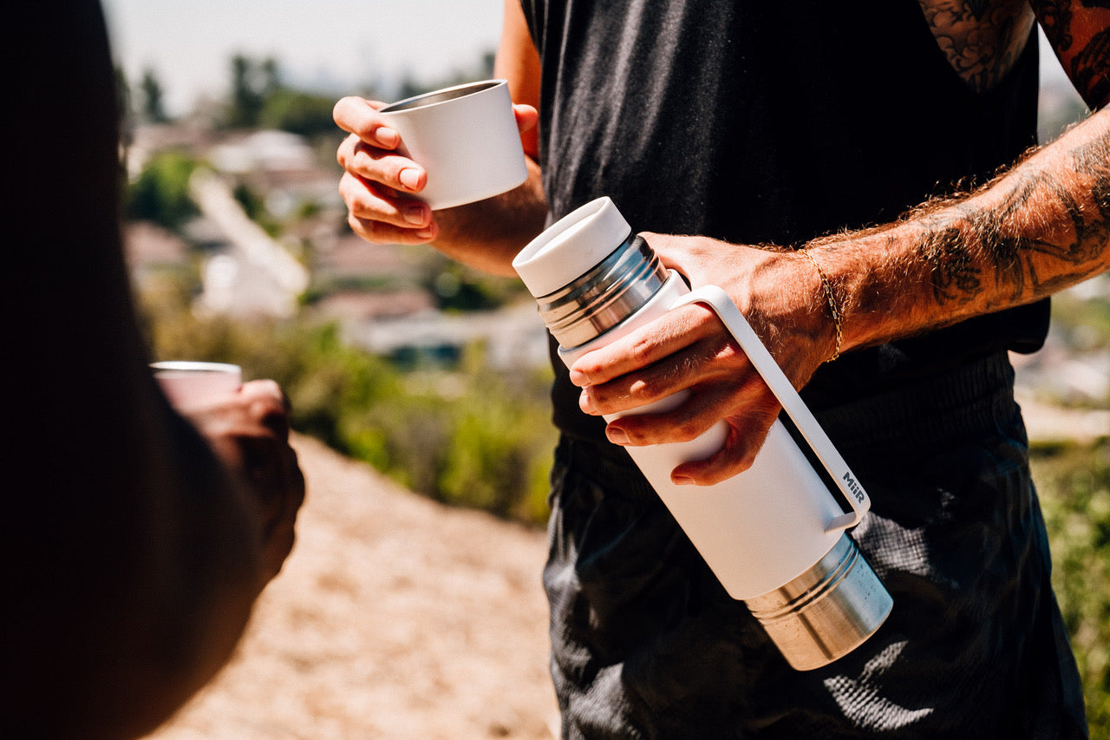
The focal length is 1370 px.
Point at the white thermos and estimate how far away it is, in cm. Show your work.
Location: (746, 507)
Edges: (563, 218), (859, 641)
Apparent size = sqrt((859 - 563)^2 + (641 - 218)^2) = 516 px
Actual size ≈ 29.1 cm
Depth = focal length * actual size / apparent size = 1370 * 29.1 / 516 = 77.3 cm
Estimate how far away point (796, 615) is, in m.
0.796
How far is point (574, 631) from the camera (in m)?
1.035
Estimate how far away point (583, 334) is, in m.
0.746
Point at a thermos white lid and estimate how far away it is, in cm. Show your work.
Location: (571, 246)
Edges: (523, 280), (619, 212)
Apparent size = sqrt((619 - 523)^2 + (280 - 212)^2) = 118 px
Actual size ≈ 6.3 cm
Depth = focal length * actual size / apparent size = 1370 * 6.3 / 118 = 73.1 cm
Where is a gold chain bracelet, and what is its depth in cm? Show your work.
Location: (832, 304)
Edges: (806, 250), (839, 356)
Apparent size = sqrt((839 - 806)^2 + (356 - 250)^2) = 111 px
Actual size ≈ 6.4 cm
Depth = focal length * actual size / apparent size = 1370 * 6.4 / 111 = 79.0 cm
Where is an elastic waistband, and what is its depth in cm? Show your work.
Location: (863, 422)
Edges: (563, 462), (1013, 396)
Apparent size = sqrt((1013 - 563)^2 + (462 - 396)^2) = 455 px
Actual size ≈ 30.4 cm
Depth = focal length * actual size / apparent size = 1370 * 30.4 / 455 = 91.5 cm
